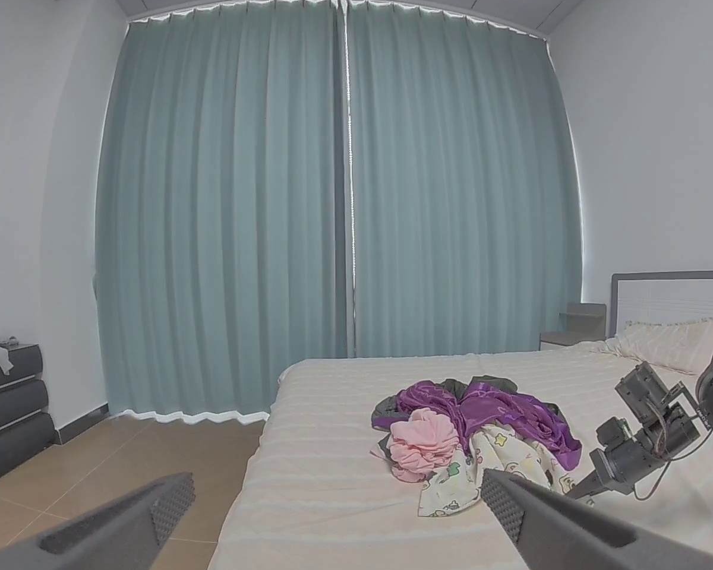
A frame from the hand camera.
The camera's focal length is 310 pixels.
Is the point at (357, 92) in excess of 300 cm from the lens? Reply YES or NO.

NO

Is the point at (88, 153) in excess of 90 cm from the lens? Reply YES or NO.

YES

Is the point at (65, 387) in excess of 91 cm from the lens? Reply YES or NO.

YES

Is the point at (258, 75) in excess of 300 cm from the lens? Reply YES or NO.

NO

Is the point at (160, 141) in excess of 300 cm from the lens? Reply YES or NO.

NO

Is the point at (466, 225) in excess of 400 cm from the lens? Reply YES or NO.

NO

